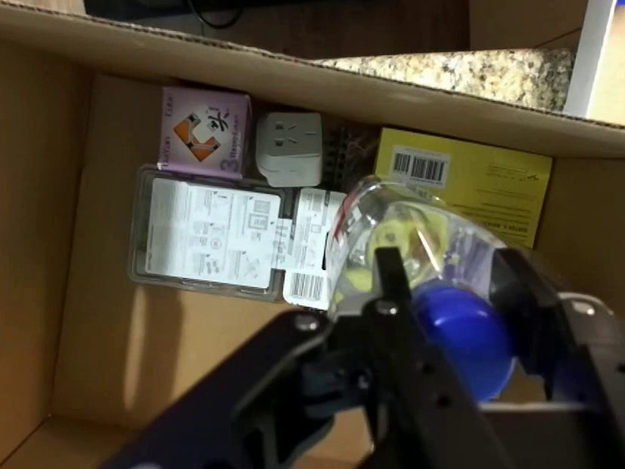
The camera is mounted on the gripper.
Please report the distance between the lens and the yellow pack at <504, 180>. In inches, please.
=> The camera is 16.9 inches from the yellow pack at <504, 180>.
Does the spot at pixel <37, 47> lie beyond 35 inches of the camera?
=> no
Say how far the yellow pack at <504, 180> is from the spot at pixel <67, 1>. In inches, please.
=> It comes to 46.5 inches.
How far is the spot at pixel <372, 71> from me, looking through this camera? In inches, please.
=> Roughly 18.2 inches.
